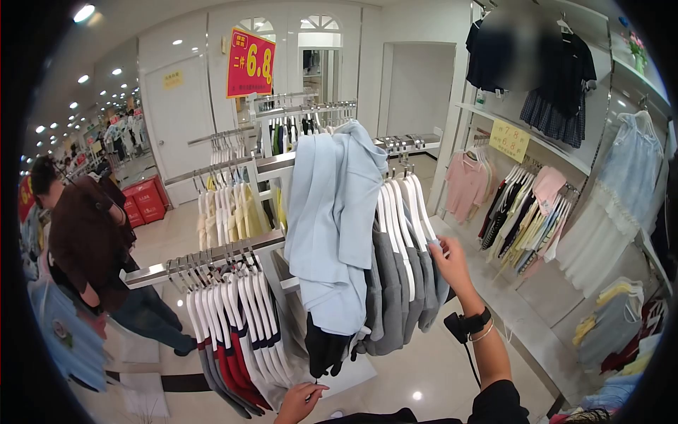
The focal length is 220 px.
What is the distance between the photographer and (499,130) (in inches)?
45.53

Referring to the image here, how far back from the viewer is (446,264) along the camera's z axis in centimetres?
38.3

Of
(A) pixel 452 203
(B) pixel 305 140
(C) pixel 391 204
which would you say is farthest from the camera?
(A) pixel 452 203

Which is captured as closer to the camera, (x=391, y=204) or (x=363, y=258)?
(x=363, y=258)

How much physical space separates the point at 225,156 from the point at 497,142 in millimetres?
1698

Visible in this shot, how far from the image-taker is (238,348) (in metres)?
0.36

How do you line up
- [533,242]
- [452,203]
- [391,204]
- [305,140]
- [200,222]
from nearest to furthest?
1. [305,140]
2. [391,204]
3. [200,222]
4. [533,242]
5. [452,203]

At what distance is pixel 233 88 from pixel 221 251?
44.3 centimetres

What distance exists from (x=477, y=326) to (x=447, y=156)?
81.60 inches

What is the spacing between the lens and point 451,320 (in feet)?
1.21

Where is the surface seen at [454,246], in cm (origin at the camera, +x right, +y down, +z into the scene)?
(20.3, 7.5, 39.6)

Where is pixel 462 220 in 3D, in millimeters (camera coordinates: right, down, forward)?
(905, 103, 1640)

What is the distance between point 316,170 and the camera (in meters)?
0.32

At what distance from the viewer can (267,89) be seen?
2.237 ft

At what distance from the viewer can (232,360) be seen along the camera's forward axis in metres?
0.33

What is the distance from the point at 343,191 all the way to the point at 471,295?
0.30m

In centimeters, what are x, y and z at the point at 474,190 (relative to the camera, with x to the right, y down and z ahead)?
(92.4, -13.3, 146.8)

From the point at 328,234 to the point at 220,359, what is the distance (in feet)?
1.22

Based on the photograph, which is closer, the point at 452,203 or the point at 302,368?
the point at 302,368

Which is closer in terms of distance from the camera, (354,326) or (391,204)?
(354,326)

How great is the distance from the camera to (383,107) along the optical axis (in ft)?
10.17

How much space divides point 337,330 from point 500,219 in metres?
1.38

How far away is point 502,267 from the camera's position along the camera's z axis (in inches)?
53.44
